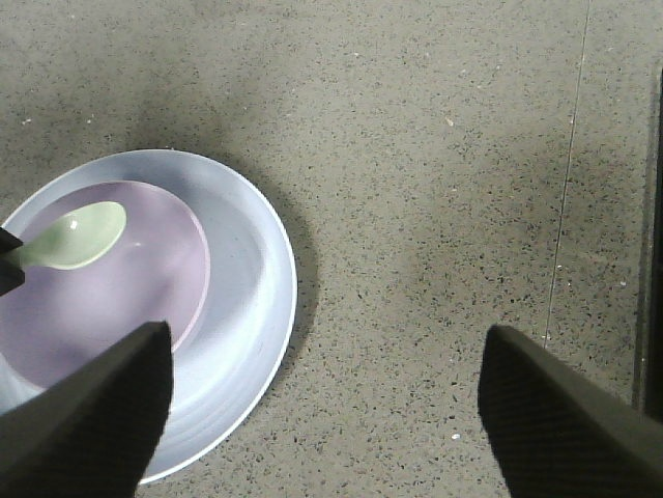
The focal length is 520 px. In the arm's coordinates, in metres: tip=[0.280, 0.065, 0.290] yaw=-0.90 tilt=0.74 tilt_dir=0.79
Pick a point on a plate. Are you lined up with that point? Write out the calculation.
Plate: pixel (226, 367)
Spot straight below the gripper: (359, 402)
Gap right in the image: about -0.084 m
Gap up in the image: about 0.020 m
Image right, in the arm's axes = (cos(yaw), sin(yaw)) = (cos(-0.90), sin(-0.90)) = (0.622, -0.783)
Image up, in the arm's axes = (-sin(yaw), cos(yaw)) = (0.783, 0.622)
Move = gap right * image right + gap up * image up = -0.084 * (0.622, -0.783) + 0.020 * (0.783, 0.622) = (-0.037, 0.078) m
Target = tip + move = (0.280, 0.065) + (-0.037, 0.078) = (0.243, 0.143) m
Length of the move = sqrt((-0.037)^2 + 0.078^2) = 0.086 m
Lined up (within 0.02 m)? 0.086 >= 0.02, so no
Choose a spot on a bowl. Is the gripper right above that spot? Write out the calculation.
Bowl: pixel (65, 315)
Spot straight below the gripper: (359, 402)
Gap right in the image: about -0.193 m
Gap up in the image: about 0.052 m
Image right, in the arm's axes = (cos(yaw), sin(yaw)) = (cos(-0.90), sin(-0.90)) = (0.622, -0.783)
Image up, in the arm's axes = (-sin(yaw), cos(yaw)) = (0.783, 0.622)
Move = gap right * image right + gap up * image up = -0.193 * (0.622, -0.783) + 0.052 * (0.783, 0.622) = (-0.079, 0.183) m
Target = tip + move = (0.280, 0.065) + (-0.079, 0.183) = (0.201, 0.248) m
Length of the move = sqrt((-0.079)^2 + 0.183^2) = 0.199 m
Lined up (within 0.02 m)? 0.199 >= 0.02, so no
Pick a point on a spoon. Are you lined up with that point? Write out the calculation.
Spoon: pixel (81, 236)
Spot straight below the gripper: (359, 402)
Gap right in the image: about -0.150 m
Gap up in the image: about 0.082 m
Image right, in the arm's axes = (cos(yaw), sin(yaw)) = (cos(-0.90), sin(-0.90)) = (0.622, -0.783)
Image up, in the arm's axes = (-sin(yaw), cos(yaw)) = (0.783, 0.622)
Move = gap right * image right + gap up * image up = -0.150 * (0.622, -0.783) + 0.082 * (0.783, 0.622) = (-0.029, 0.168) m
Target = tip + move = (0.280, 0.065) + (-0.029, 0.168) = (0.251, 0.233) m
Length of the move = sqrt((-0.029)^2 + 0.168^2) = 0.170 m
Lined up (within 0.02 m)? 0.170 >= 0.02, so no
